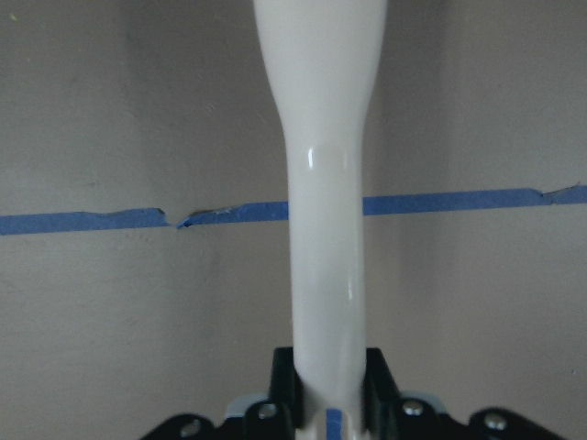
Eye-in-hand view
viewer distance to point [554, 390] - 10 inches.
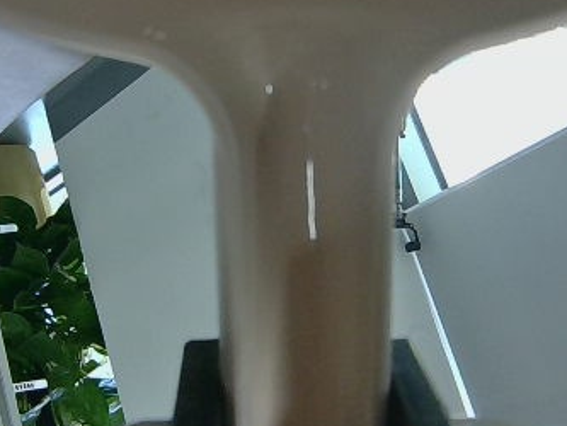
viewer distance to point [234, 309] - 6 inches.
